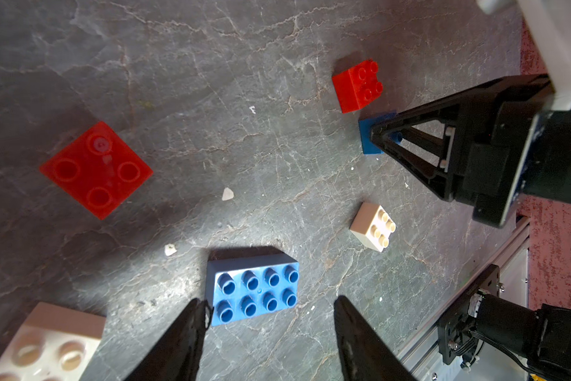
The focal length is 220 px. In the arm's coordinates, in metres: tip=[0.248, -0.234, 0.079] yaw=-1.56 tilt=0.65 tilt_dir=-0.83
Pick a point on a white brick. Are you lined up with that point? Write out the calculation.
White brick: pixel (49, 342)
Where the gripper would land, going straight down: (227, 262)
Offset right in the image ≈ -0.084 m
Offset up in the image ≈ -0.015 m
Image right, in the arm's axes = (cos(yaw), sin(yaw)) = (cos(-1.56), sin(-1.56)) = (0.011, -1.000)
Image up, in the arm's axes = (-sin(yaw), cos(yaw)) = (1.000, 0.011)
Move = offset right * image right + offset up * image up = -0.084 * (0.011, -1.000) + (-0.015) * (1.000, 0.011) = (-0.016, 0.084) m
Target = tip + move = (0.248, -0.234) + (-0.016, 0.084) = (0.232, -0.150) m
Distance to move = sqrt((-0.016)^2 + 0.084^2) = 0.086 m
Lined up (within 0.02 m)? 0.086 >= 0.02, so no
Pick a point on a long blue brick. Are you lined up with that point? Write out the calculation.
Long blue brick: pixel (252, 290)
Where the gripper would land, going straight down: (227, 262)
Offset right in the image ≈ 0.014 m
Offset up in the image ≈ -0.017 m
Image right, in the arm's axes = (cos(yaw), sin(yaw)) = (cos(-1.56), sin(-1.56)) = (0.011, -1.000)
Image up, in the arm's axes = (-sin(yaw), cos(yaw)) = (1.000, 0.011)
Move = offset right * image right + offset up * image up = 0.014 * (0.011, -1.000) + (-0.017) * (1.000, 0.011) = (-0.017, -0.014) m
Target = tip + move = (0.248, -0.234) + (-0.017, -0.014) = (0.231, -0.248) m
Distance to move = sqrt((-0.017)^2 + (-0.014)^2) = 0.022 m
Lined up (within 0.02 m)? 0.022 >= 0.02, so no
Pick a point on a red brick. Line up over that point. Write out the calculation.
Red brick: pixel (96, 170)
Where the gripper would land, going straight down: (227, 262)
Offset right in the image ≈ -0.064 m
Offset up in the image ≈ 0.056 m
Image right, in the arm's axes = (cos(yaw), sin(yaw)) = (cos(-1.56), sin(-1.56)) = (0.011, -1.000)
Image up, in the arm's axes = (-sin(yaw), cos(yaw)) = (1.000, 0.011)
Move = offset right * image right + offset up * image up = -0.064 * (0.011, -1.000) + 0.056 * (1.000, 0.011) = (0.055, 0.065) m
Target = tip + move = (0.248, -0.234) + (0.055, 0.065) = (0.303, -0.169) m
Distance to move = sqrt(0.055^2 + 0.065^2) = 0.085 m
Lined up already (within 0.02 m)? 0.085 >= 0.02, so no
